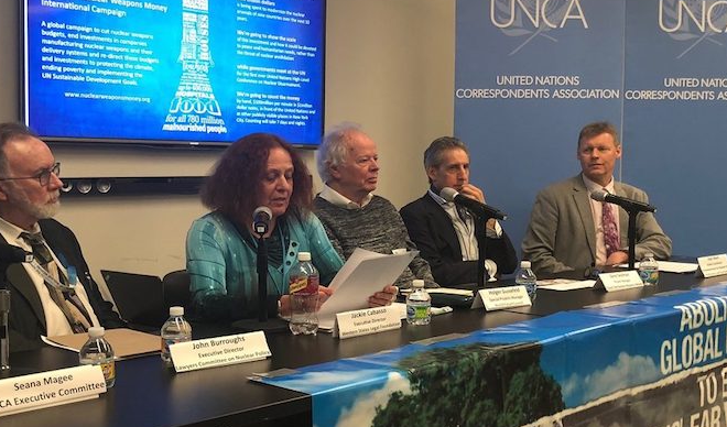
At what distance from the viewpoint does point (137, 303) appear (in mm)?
3221

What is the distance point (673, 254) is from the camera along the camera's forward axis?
15.0 feet

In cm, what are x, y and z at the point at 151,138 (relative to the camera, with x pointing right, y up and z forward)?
(-86, 31, 358)

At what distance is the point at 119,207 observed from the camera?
11.6ft

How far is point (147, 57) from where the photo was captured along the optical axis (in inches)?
139

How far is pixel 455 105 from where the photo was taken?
177 inches

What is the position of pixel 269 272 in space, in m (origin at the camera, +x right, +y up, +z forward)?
(-0.27, -0.17, 2.56)

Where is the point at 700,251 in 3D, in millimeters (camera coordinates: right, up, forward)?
(1757, -198, 4591)

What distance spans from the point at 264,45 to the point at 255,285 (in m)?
1.77

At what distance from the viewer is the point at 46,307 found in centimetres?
215

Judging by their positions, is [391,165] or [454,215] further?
[391,165]

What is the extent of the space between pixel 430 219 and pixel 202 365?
2079 mm

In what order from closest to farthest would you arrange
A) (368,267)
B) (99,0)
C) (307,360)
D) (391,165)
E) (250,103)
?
1. (307,360)
2. (368,267)
3. (99,0)
4. (250,103)
5. (391,165)

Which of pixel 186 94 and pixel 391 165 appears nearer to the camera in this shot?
pixel 186 94

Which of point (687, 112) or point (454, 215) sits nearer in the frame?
point (454, 215)

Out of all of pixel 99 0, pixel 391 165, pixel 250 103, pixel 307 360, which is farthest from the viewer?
pixel 391 165

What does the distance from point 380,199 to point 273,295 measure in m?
1.11

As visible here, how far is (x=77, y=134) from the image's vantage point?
333 cm

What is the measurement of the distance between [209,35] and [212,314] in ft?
5.91

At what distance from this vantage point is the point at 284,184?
2.60 meters

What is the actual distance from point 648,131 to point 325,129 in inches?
66.5

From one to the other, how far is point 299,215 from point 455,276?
944 millimetres

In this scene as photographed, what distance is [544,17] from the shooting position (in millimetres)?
4436
